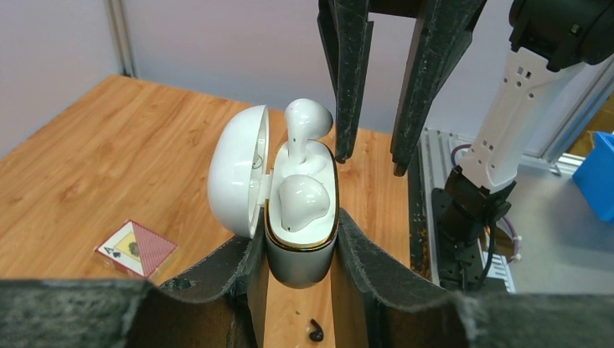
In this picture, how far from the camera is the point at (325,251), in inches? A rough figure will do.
About 4 in.
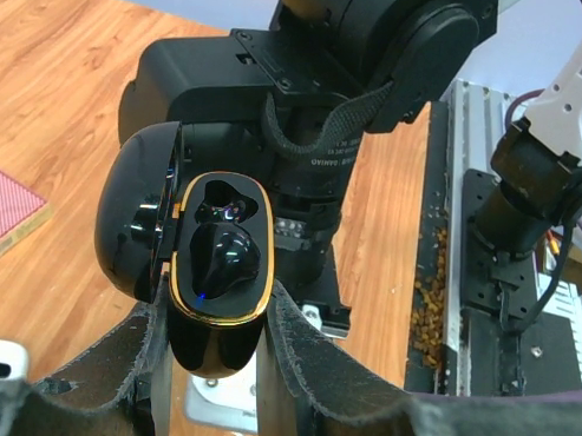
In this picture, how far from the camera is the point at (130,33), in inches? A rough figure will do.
About 27 in.
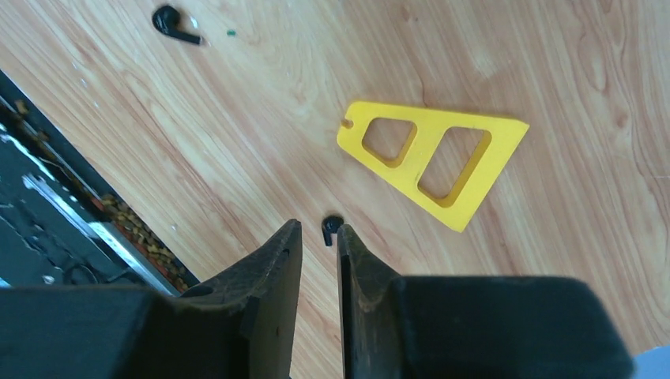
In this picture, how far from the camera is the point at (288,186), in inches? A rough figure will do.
About 11 in.
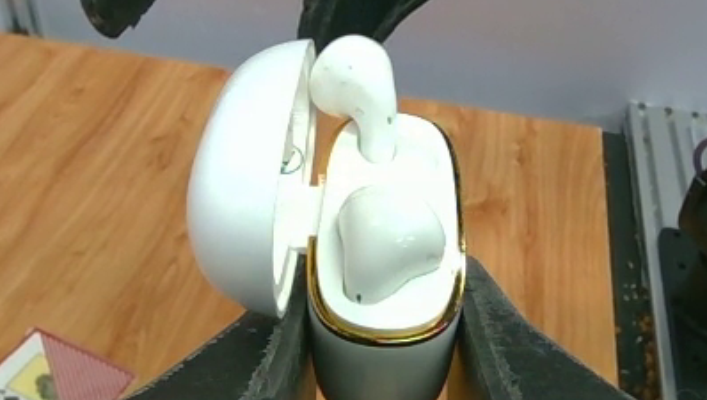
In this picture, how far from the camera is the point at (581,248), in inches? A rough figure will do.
About 27 in.
